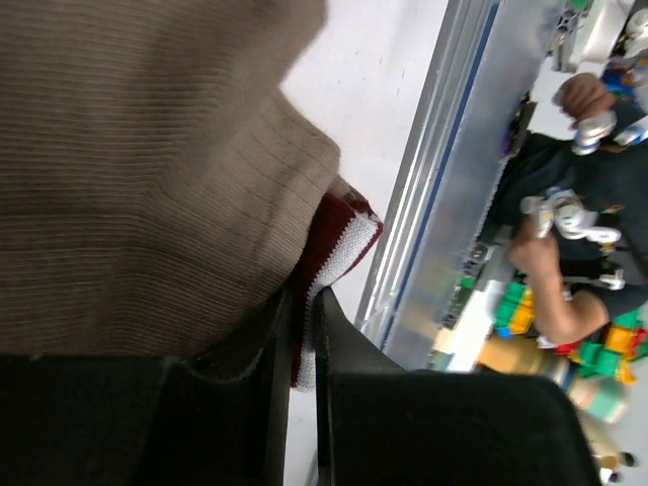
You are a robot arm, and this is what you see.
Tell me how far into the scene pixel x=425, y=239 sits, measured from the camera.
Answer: ~32.6 centimeters
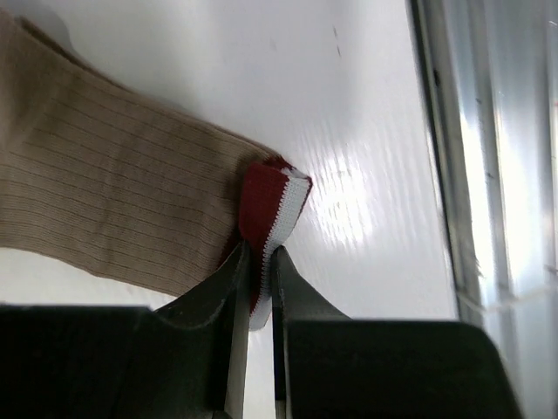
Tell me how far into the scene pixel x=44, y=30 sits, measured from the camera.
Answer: ~13.1 centimeters
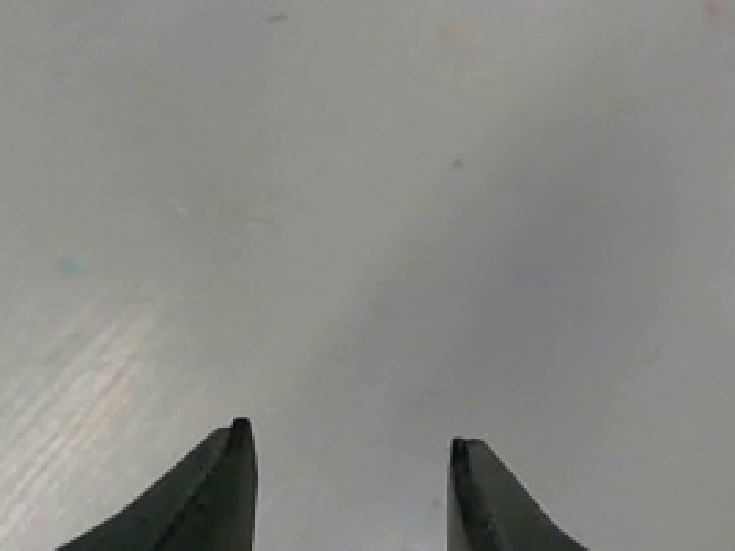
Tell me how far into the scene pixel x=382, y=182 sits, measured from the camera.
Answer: ~35.3 centimeters
